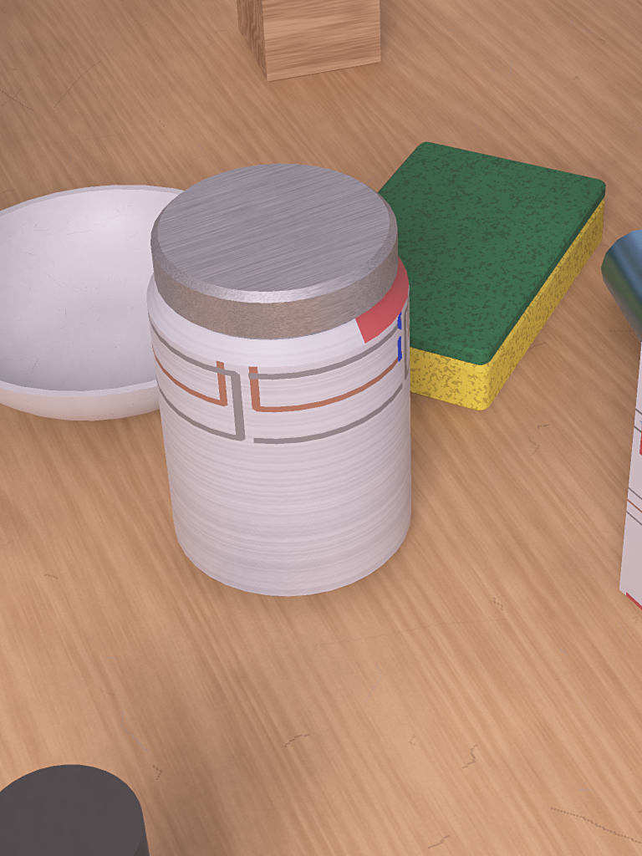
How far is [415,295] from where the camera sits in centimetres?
59.1

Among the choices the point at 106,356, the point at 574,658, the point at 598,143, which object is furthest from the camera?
the point at 598,143

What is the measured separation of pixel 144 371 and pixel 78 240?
0.067 meters

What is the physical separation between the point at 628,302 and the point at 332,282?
0.573 ft

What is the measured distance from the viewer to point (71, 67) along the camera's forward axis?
0.774 metres

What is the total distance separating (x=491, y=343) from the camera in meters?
0.569

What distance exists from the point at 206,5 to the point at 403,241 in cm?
24.8

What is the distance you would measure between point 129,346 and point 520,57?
9.83 inches

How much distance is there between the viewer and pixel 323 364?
464 millimetres

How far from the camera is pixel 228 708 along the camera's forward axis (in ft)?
1.607

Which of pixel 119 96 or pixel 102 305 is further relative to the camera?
pixel 119 96

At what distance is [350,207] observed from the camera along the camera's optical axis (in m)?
0.481

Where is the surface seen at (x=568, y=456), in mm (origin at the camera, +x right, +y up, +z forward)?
(77, -9, 565)

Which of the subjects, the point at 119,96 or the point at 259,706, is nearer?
the point at 259,706

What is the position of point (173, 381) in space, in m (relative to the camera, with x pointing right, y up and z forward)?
(-0.039, 0.012, 0.482)

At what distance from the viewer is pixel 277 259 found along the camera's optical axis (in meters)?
0.463

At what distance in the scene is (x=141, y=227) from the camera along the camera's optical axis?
640 millimetres

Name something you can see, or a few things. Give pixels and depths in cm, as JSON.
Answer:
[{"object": "sponge", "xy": [485, 262], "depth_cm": 60.4}]
